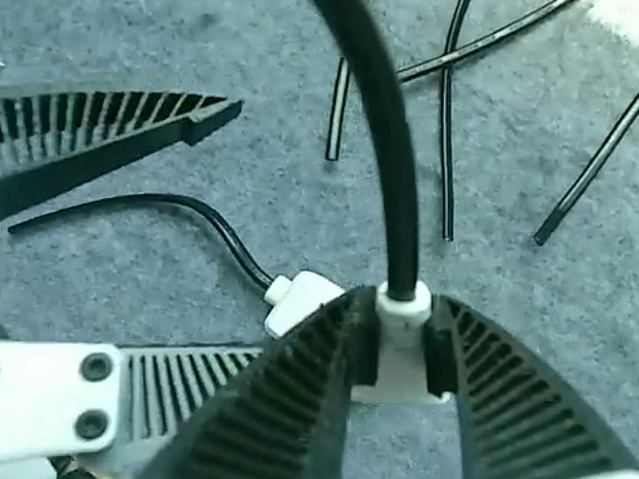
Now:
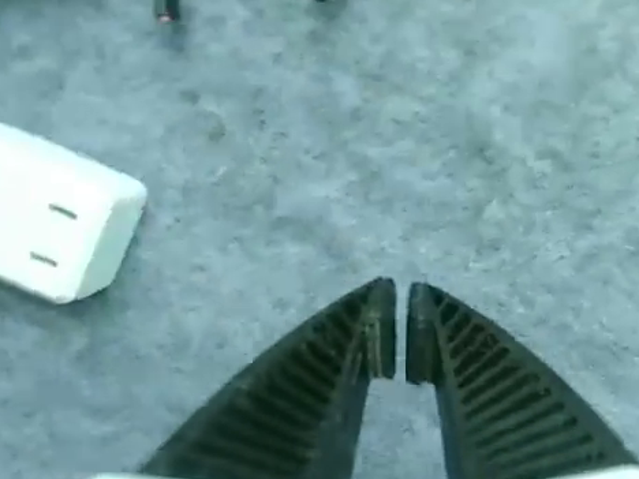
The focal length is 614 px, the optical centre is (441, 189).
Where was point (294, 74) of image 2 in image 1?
[508, 281]
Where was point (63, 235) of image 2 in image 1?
hidden
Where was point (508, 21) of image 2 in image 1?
out of view
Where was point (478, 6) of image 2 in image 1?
[625, 258]
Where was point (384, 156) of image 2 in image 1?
[557, 341]
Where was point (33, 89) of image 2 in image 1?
[352, 266]
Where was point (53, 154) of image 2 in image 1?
hidden
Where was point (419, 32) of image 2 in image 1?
[588, 268]
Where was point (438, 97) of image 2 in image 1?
[596, 309]
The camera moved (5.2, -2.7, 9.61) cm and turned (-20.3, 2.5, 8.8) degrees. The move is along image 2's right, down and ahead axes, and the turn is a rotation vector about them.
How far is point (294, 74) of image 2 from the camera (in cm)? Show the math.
In image 1: (508, 281)
Lens distortion: small
Without the rotation = (508, 281) rotated by (20.3, -2.5, -8.8) degrees = (478, 52)
Disparity in x = 478 - 294 = 184 px
Pixels from centre = 478 - 441 = 37 px
Depth = (focal length * move right - pixels from centre * move ahead) / disparity = (614 * 5.2 - 37 * 9.61) / 184 = (3192.8 - 355.57) / 184 = 2837.23 / 184 = 15.4 cm
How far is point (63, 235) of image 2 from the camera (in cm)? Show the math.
In image 1: hidden, so can't triangulate
Depth by eye ~ 14.0 cm
